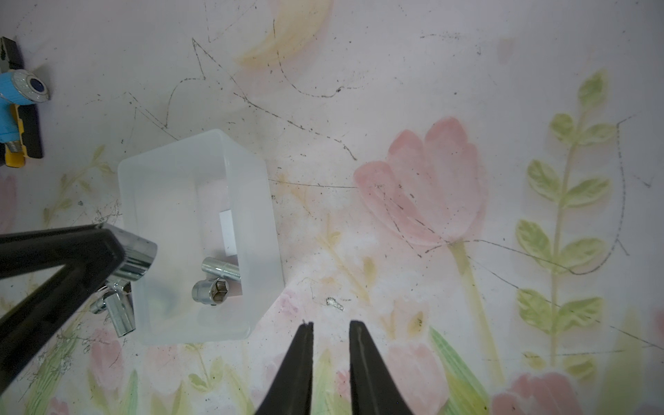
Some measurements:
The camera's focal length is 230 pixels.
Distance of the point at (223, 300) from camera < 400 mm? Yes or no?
yes
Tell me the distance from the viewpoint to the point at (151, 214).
Around 21.3 cm.
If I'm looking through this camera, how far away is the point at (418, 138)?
Roughly 20.5 cm from the viewpoint.
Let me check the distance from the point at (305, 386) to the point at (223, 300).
Somewhere around 19.9 cm.
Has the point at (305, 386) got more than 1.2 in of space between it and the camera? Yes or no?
yes
